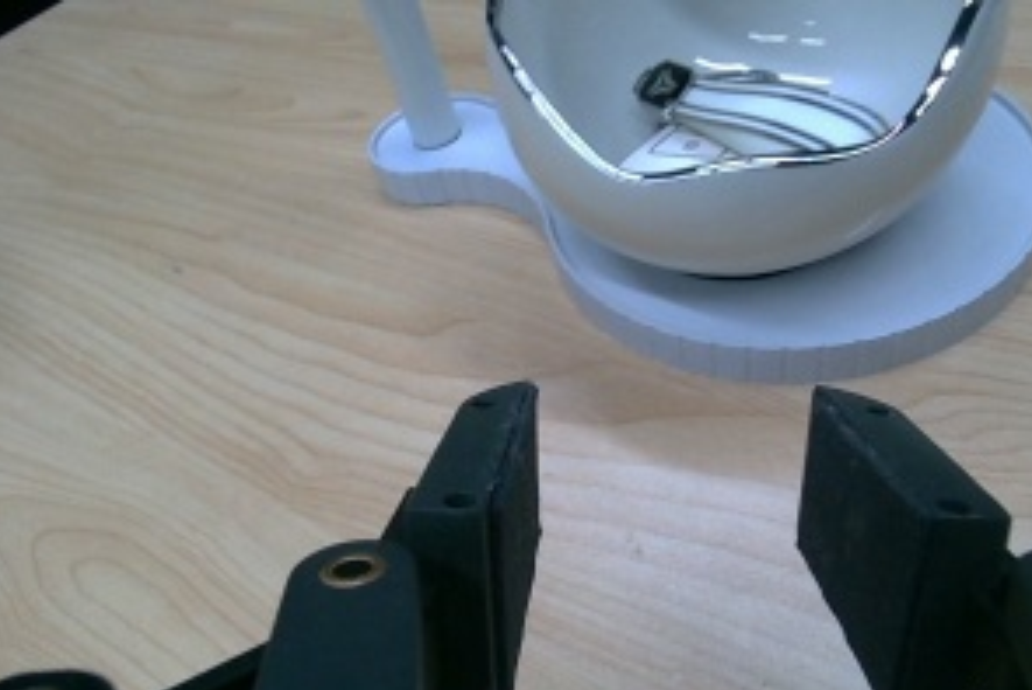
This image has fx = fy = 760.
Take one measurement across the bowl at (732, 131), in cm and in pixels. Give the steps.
Physical span ≈ 11.2 cm
Edge pixels: (512, 138), (963, 138)
Span in pixels = 963 - 512 = 451 px
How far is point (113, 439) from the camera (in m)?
0.256
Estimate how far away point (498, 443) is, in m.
0.089
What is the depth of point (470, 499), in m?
0.078
